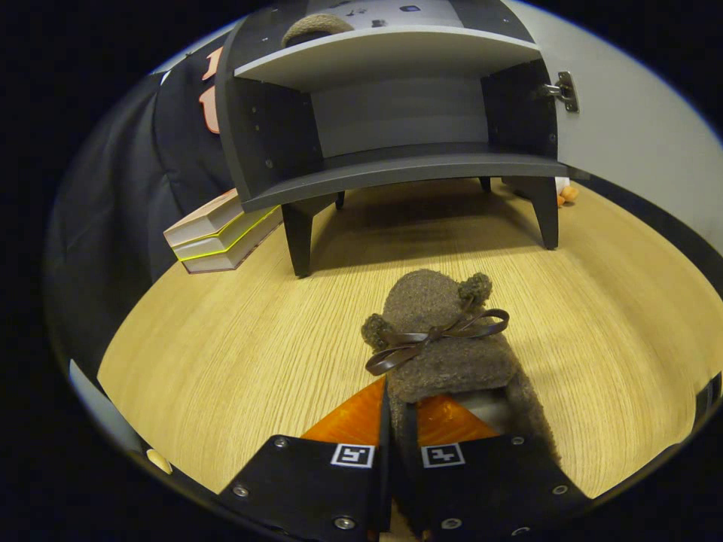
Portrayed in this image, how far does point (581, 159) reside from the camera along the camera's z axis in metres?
0.129

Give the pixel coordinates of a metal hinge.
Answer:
(565, 89)

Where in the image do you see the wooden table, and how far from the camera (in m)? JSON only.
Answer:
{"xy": [234, 339], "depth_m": 0.228}

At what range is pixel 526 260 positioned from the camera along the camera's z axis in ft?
0.750

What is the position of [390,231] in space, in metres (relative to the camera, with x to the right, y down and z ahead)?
(0.042, -0.067, 0.357)

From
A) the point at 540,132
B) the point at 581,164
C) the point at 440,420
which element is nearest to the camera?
the point at 440,420

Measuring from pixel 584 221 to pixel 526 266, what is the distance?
0.209 meters

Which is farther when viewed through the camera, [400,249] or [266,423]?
[400,249]

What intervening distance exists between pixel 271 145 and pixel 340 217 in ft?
0.757

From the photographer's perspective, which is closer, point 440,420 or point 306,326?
point 440,420

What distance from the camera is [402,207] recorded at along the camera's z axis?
1.421ft

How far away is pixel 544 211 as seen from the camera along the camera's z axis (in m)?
0.216

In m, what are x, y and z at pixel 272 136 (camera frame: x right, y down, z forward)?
(-0.114, -0.183, 0.241)

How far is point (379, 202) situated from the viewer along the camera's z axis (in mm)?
483

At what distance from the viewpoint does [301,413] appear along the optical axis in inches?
5.53

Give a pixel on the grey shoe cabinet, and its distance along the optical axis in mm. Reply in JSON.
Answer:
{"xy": [392, 169], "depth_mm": 188}

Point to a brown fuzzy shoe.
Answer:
(437, 331)

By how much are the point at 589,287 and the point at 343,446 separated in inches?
10.08

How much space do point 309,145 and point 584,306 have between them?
0.446 metres

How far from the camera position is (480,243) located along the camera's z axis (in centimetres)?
27.6

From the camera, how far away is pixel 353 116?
0.367m
